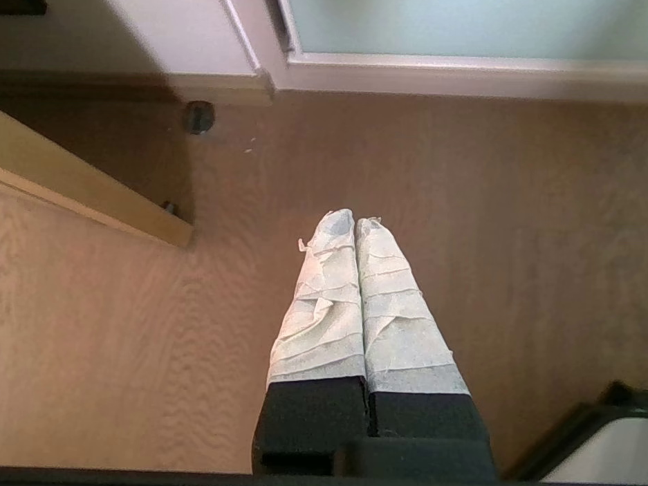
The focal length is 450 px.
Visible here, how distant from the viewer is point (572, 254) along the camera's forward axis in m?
0.721

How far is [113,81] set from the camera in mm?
796

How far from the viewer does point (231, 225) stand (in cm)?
78.4

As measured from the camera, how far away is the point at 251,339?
745mm

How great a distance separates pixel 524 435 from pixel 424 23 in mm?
619

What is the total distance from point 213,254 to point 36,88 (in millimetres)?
484

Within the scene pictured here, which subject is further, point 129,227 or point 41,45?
point 41,45

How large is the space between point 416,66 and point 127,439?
779mm

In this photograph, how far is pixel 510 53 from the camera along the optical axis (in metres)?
0.691

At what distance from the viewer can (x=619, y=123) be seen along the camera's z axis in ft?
2.471

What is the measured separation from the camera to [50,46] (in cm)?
70.9

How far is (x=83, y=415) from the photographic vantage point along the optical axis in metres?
0.751

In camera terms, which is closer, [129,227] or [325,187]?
[129,227]

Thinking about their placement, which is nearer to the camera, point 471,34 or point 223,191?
point 471,34

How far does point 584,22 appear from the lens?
2.004 feet

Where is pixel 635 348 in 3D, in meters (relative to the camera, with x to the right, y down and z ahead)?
(0.465, 0.158, 0.687)

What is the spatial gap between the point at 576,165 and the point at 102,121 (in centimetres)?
84.7

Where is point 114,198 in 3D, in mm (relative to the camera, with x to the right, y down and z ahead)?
(-248, -53, 521)

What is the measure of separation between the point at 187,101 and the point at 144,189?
0.182 meters

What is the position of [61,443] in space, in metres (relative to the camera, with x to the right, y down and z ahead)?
(-0.450, 0.344, 0.747)

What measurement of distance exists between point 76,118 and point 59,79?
0.073m
